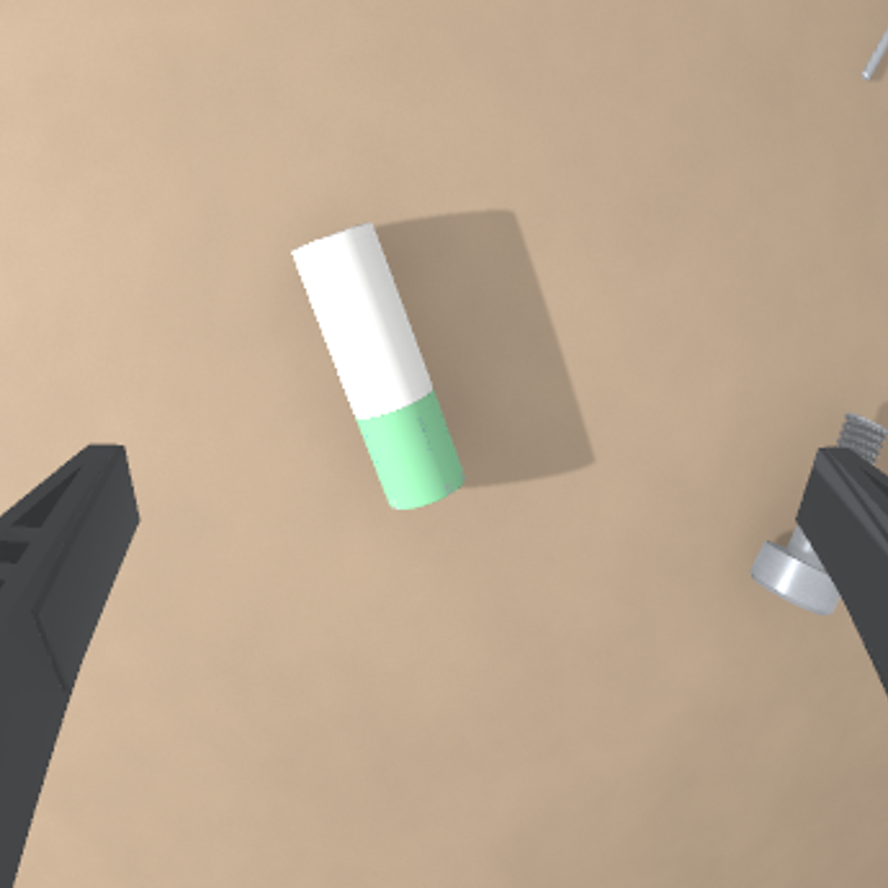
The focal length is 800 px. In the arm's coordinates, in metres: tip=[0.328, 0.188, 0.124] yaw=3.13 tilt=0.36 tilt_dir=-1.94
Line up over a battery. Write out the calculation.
Battery: at (379, 366)
Spot straight below the gripper: (406, 398)
Gap right in the picture ≈ -0.006 m
Gap up in the picture ≈ 0.008 m
Picture right, in the arm's axes = (cos(yaw), sin(yaw)) = (cos(3.13), sin(3.13)) = (-1.000, 0.012)
Picture up, in the arm's axes = (-sin(yaw), cos(yaw)) = (-0.012, -1.000)
Move = gap right · picture right + gap up · picture up = -0.006 · (-1.000, 0.012) + 0.008 · (-0.012, -1.000) = (0.006, -0.008) m
New position = tip + move = (0.328, 0.188) + (0.006, -0.008) = (0.334, 0.180) m
Distance to move = √(0.006² + (-0.008)²) = 0.010 m
Lined up to begin with (within 0.02 m)? 0.010 < 0.02, so yes
